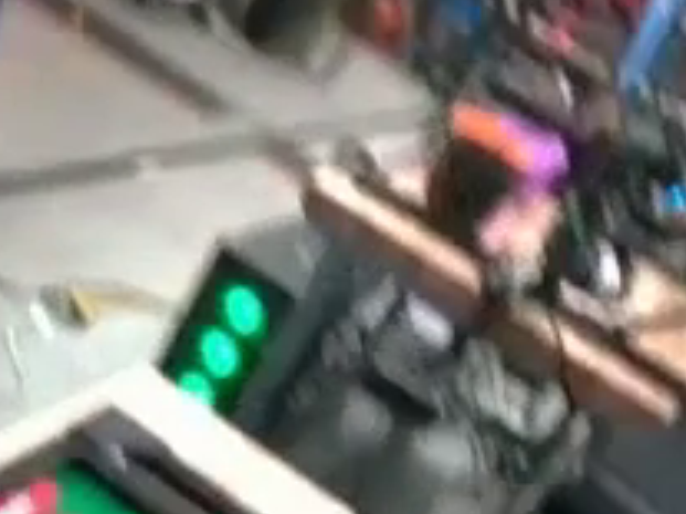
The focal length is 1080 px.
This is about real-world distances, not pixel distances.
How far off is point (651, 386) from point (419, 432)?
1.183 metres

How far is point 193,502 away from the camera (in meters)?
0.787

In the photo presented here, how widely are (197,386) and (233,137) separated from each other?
8.625 ft

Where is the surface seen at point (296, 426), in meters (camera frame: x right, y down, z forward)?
(-0.110, 0.407, 2.548)

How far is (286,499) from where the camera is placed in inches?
33.62

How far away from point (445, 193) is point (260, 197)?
8.164 feet

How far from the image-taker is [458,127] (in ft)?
6.759

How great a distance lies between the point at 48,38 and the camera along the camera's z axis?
4.751 m

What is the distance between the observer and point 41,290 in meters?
2.843

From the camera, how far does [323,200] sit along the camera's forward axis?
5.839 ft

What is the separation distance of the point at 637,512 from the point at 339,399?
2307 mm

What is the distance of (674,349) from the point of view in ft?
6.148

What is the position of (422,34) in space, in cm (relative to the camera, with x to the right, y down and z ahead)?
(39.2, -105.7, 538.7)

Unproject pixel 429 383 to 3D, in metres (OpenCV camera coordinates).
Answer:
(0.229, 0.336, 2.819)

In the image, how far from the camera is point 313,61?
568.5cm

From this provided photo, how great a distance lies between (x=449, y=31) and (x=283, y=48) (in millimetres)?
892

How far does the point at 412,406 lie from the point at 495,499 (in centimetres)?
34.2

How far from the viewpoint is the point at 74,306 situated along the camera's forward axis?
2.825 m
